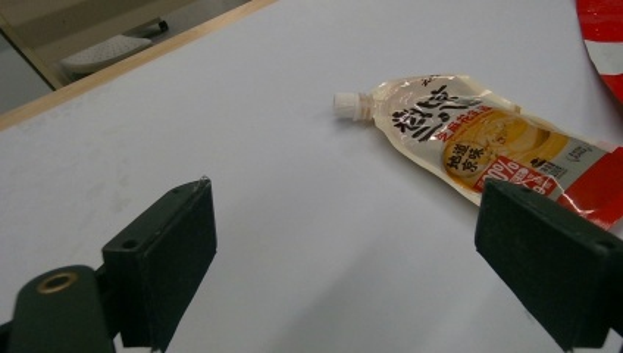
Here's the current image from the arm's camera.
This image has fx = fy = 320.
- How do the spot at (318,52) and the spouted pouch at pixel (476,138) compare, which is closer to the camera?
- The nearer one is the spouted pouch at pixel (476,138).
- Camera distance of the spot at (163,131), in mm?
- 263 millimeters, roughly.
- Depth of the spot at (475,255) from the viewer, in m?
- Around 0.157 meters.
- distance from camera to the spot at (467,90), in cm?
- About 23.0 centimeters from the camera.
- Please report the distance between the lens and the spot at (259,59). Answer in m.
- 0.316 meters.
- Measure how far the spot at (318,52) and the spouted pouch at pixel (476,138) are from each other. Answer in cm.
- About 18.3 centimeters apart.
